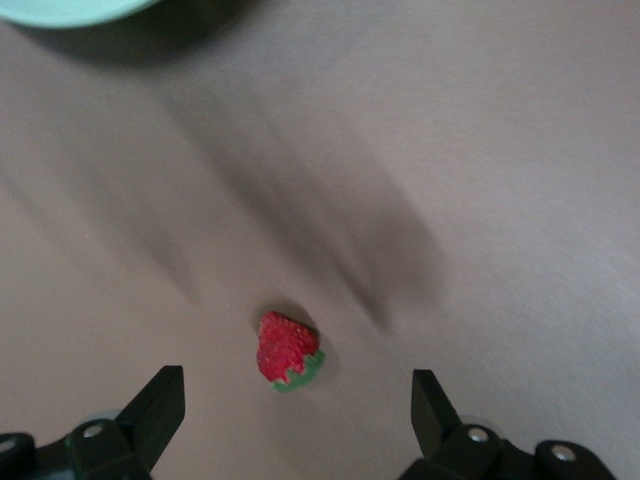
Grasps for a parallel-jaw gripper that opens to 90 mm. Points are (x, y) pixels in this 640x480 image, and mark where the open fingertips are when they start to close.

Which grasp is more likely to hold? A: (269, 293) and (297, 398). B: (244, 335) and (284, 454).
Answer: A

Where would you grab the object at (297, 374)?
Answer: [[242, 356], [343, 343]]

